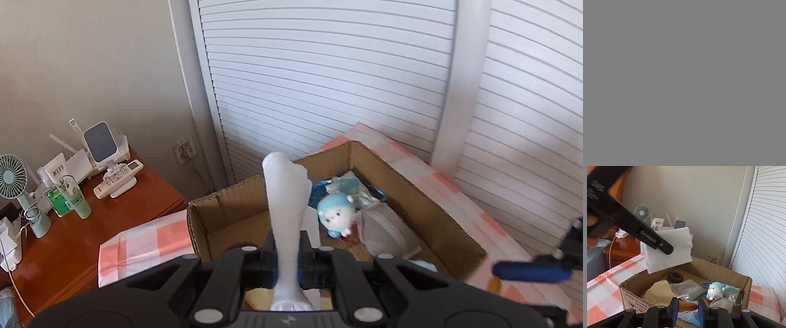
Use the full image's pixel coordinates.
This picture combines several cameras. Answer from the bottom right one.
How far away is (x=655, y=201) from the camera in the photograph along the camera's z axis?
0.98 metres

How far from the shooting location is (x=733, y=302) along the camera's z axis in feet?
1.04

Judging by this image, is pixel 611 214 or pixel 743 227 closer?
pixel 611 214

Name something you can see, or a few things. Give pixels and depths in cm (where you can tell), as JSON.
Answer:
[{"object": "box", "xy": [630, 296], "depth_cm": 24.6}, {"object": "grey mask", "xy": [688, 288], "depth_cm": 35.5}, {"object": "yellow cloth", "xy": [659, 292], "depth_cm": 31.1}, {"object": "dark scrunchie", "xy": [675, 277], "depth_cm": 42.0}, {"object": "pink-and-white checked cover", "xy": [589, 302], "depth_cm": 28.6}, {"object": "blue face mask", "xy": [688, 316]}]

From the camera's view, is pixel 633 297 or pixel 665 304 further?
pixel 665 304

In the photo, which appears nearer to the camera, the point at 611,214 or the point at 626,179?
the point at 611,214

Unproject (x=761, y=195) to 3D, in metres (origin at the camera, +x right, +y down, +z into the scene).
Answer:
(0.432, -0.321, 0.708)

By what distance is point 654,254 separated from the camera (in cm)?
23.3

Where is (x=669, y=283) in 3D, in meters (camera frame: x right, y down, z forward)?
(-0.049, 0.103, 0.396)

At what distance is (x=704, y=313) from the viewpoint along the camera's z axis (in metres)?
0.09

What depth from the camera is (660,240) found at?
215 mm

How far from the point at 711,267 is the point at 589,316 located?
37.1 cm

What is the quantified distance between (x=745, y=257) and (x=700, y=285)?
52.2 cm

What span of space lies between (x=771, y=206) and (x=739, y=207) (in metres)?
0.36

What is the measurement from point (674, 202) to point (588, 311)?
2.864 ft

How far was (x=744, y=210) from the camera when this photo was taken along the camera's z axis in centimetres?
93.4

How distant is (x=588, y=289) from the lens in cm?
32.1

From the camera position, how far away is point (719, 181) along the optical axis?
90.1 cm
